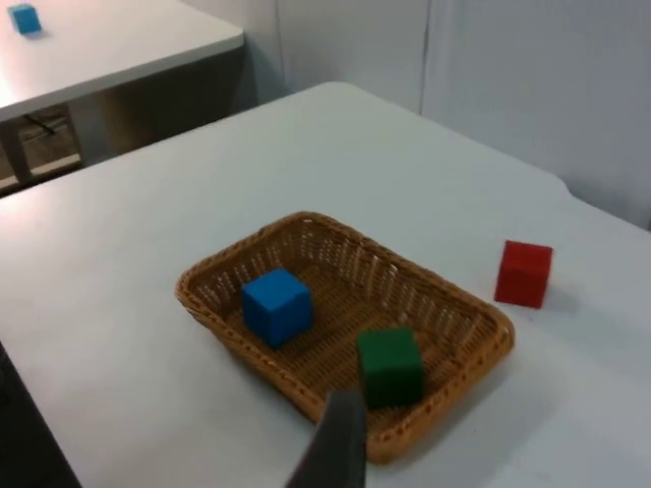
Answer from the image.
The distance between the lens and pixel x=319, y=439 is 9 centimetres.
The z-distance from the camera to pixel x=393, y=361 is 52 centimetres.
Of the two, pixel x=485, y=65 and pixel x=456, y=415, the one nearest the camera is pixel x=456, y=415.
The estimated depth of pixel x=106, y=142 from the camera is 139 centimetres.
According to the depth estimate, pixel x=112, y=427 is 56 centimetres from the camera.
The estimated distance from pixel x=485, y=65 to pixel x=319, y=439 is 87 centimetres.
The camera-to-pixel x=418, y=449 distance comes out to 53 centimetres.
